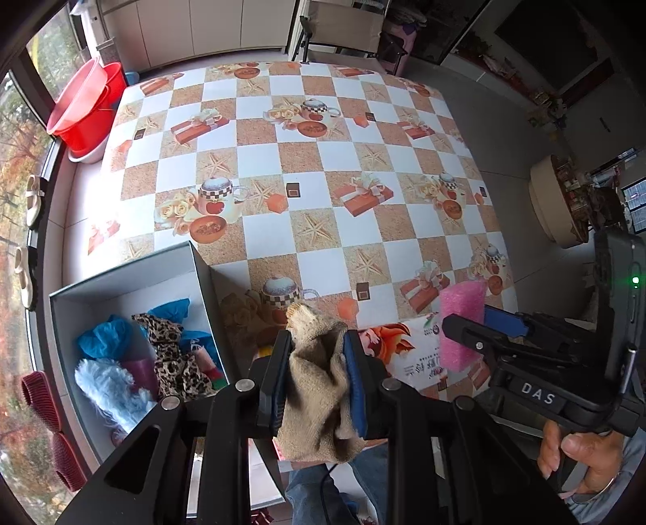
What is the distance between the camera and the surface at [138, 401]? The depth is 19.5 cm.
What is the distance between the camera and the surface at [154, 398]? The depth is 21.5 cm.
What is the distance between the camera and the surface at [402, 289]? The depth is 35.3 cm.
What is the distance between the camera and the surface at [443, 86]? The depth is 136.1 cm.
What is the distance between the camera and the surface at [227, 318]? The depth is 29.4 cm.
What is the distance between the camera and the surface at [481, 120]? The depth is 138.3 cm.
